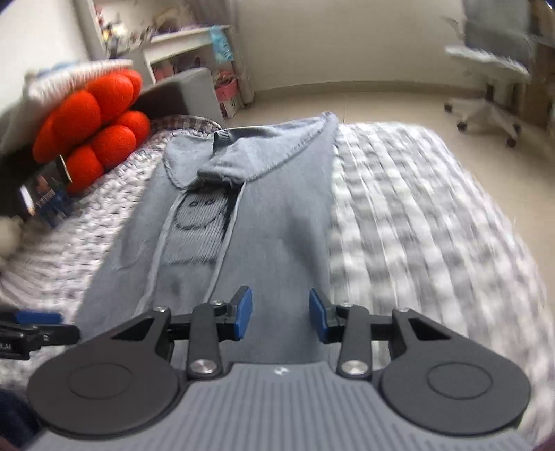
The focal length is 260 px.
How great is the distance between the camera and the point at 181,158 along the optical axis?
1.287 ft

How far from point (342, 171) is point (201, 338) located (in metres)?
0.264

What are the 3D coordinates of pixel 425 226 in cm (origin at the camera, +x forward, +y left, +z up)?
(20.7, -13.3, 0.4)

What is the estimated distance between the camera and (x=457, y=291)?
15.5 centimetres

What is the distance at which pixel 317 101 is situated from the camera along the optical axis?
5.725 ft

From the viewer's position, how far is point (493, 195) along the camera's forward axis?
741 millimetres

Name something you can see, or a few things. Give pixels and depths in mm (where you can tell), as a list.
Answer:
- white shelf (187, 45): 1188 mm
- office chair (493, 69)
- orange knotted cushion (93, 128): 471 mm
- grey-and-white patterned blanket (416, 226): 210 mm

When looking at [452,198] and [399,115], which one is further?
[399,115]

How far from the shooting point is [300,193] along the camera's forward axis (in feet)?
0.821

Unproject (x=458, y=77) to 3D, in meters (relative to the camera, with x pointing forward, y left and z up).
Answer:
(1.442, -1.471, 1.250)

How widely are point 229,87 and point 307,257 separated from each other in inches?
76.58

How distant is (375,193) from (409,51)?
2016 millimetres

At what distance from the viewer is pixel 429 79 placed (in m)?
1.551

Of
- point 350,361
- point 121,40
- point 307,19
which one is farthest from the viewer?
point 307,19

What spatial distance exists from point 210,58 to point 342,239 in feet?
6.632

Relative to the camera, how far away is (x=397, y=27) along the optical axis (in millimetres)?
1332

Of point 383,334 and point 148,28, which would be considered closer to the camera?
point 383,334

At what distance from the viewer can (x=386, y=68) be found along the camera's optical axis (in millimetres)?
1613
